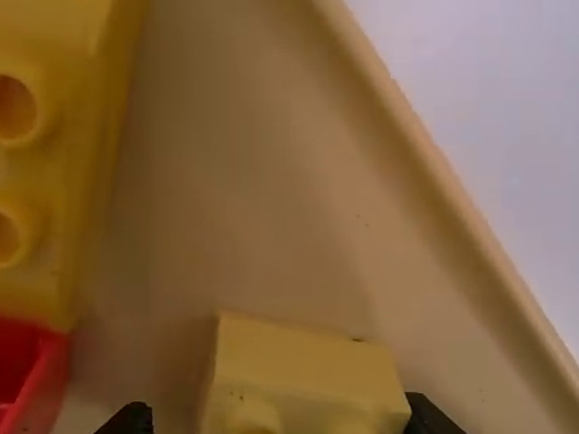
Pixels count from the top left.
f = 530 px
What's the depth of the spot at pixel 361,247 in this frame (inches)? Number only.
3.7

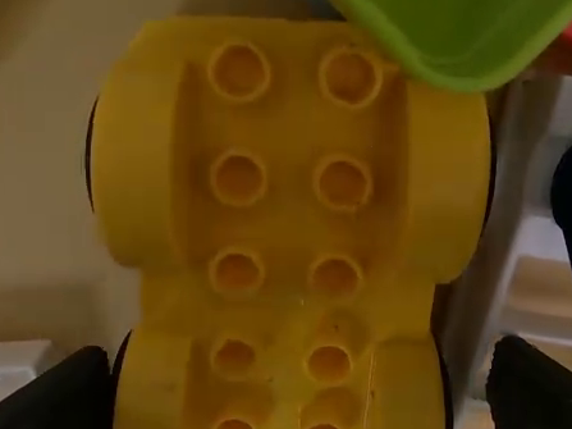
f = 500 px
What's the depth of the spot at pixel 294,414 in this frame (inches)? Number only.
3.2

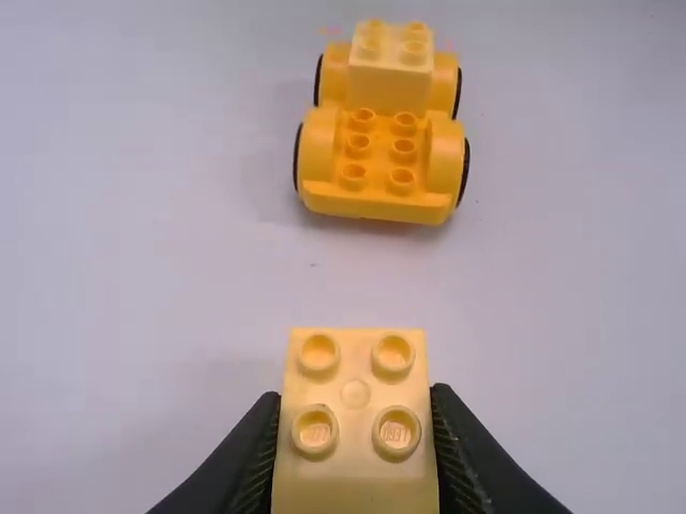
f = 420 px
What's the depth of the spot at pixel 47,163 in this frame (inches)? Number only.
6.7

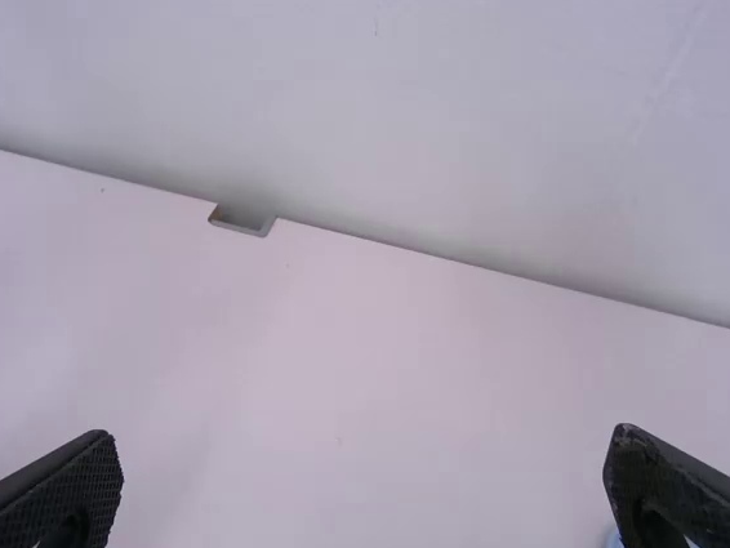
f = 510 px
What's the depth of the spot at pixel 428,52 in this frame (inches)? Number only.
15.0

